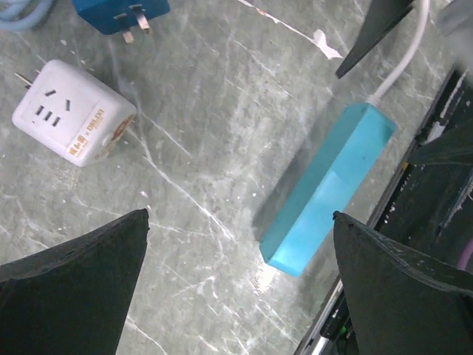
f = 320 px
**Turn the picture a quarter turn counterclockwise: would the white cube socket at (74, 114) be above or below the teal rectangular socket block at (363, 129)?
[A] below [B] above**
A

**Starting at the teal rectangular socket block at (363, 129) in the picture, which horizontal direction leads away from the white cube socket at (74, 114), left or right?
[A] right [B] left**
A

